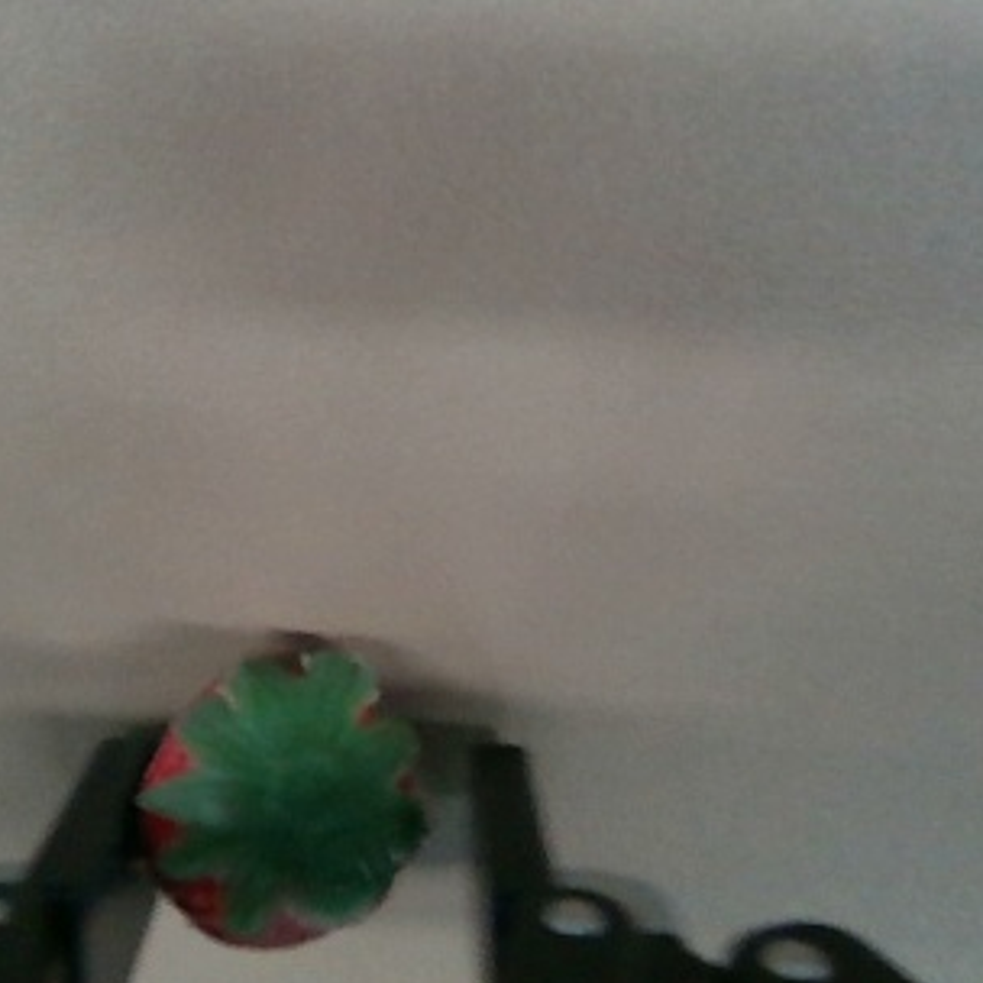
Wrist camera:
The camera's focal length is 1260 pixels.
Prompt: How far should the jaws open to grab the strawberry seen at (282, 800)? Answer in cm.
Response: 3.0 centimeters.

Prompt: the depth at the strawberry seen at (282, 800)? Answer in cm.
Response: 13.2 centimeters.

